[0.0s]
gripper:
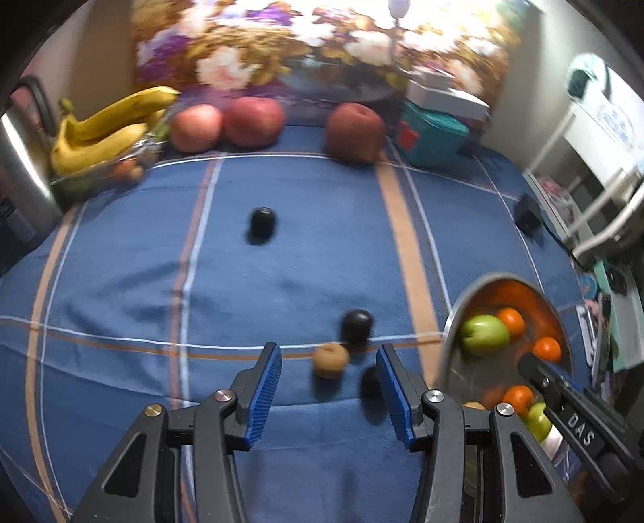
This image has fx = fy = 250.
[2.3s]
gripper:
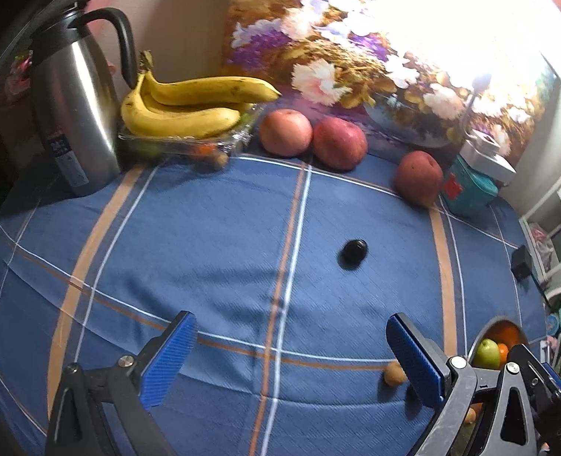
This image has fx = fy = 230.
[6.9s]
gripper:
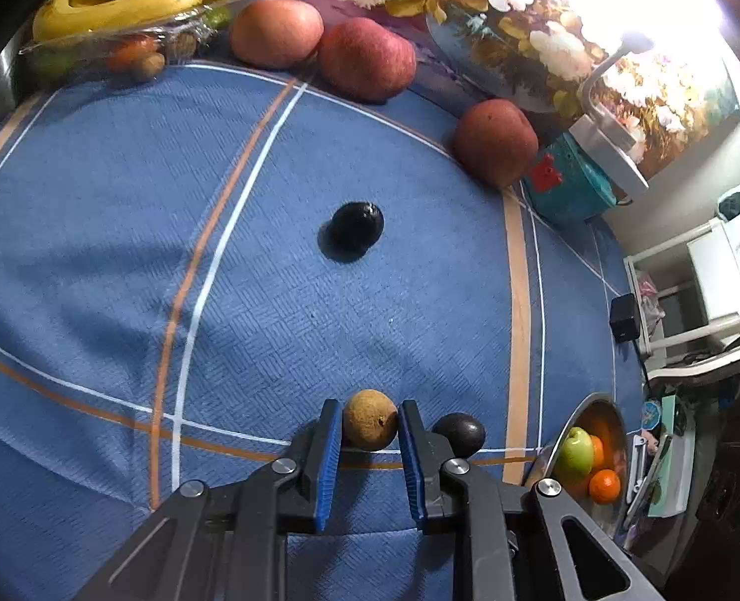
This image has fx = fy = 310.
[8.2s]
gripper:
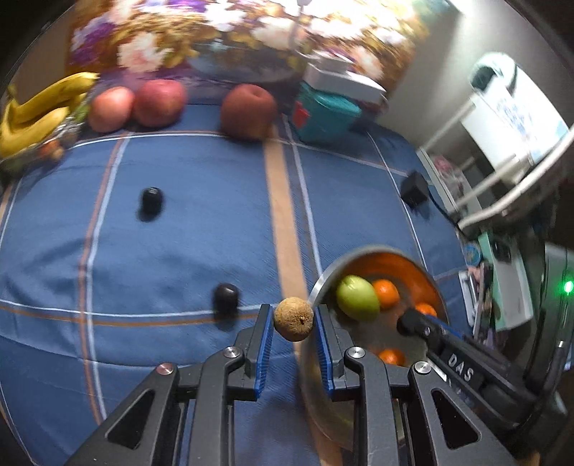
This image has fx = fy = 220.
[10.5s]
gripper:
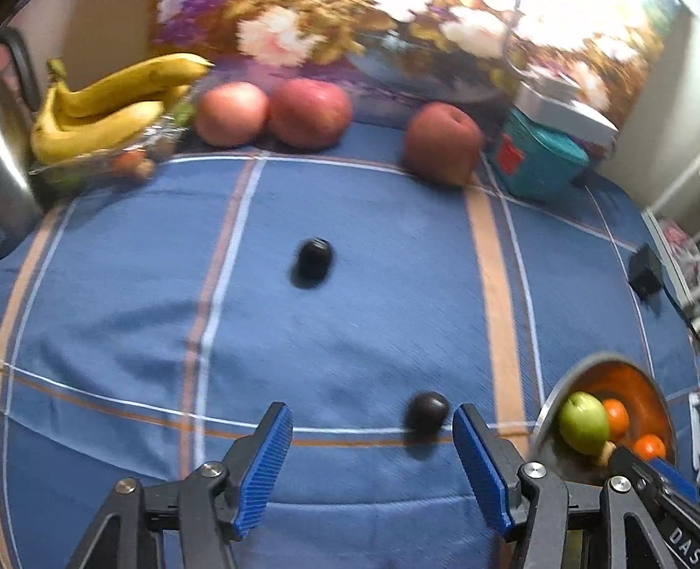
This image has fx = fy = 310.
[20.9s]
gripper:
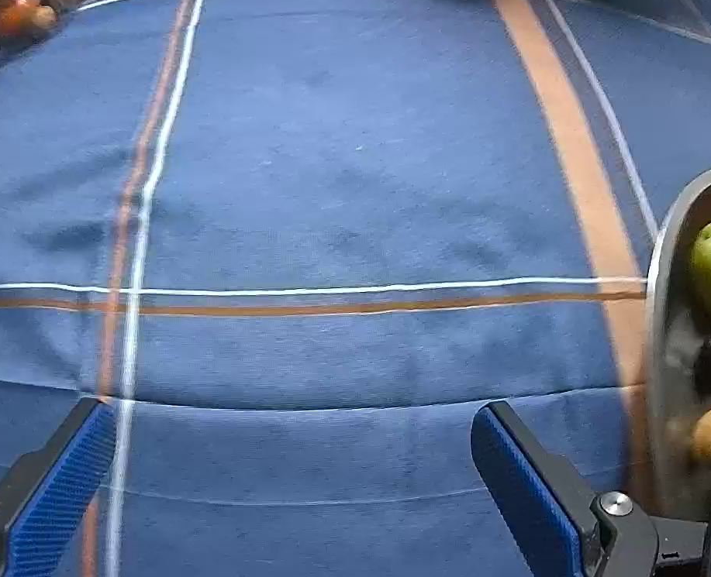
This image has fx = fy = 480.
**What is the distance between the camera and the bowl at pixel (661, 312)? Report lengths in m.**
0.15 m

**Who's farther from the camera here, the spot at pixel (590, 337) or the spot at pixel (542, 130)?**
the spot at pixel (542, 130)

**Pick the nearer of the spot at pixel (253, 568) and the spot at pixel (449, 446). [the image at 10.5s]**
the spot at pixel (253, 568)

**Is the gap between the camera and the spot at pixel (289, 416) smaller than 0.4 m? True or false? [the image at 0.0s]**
true

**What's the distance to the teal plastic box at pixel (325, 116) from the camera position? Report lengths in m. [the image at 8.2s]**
0.26 m

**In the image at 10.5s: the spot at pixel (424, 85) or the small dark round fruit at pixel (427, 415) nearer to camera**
the small dark round fruit at pixel (427, 415)

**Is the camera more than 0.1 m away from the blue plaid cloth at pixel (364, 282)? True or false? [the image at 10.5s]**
true

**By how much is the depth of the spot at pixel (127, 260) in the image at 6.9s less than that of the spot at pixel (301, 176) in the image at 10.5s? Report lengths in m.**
0.15 m

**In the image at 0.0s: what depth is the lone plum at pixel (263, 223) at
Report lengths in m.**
0.21 m

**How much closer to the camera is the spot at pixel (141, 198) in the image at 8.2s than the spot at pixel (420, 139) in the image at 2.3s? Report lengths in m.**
0.14 m

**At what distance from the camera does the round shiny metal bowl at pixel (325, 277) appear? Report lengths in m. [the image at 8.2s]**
0.19 m

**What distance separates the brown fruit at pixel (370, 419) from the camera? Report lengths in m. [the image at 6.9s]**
0.12 m

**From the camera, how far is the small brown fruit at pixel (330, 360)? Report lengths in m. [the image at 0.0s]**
0.16 m

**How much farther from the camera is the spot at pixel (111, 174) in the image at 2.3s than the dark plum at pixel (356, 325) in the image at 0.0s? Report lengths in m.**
0.07 m

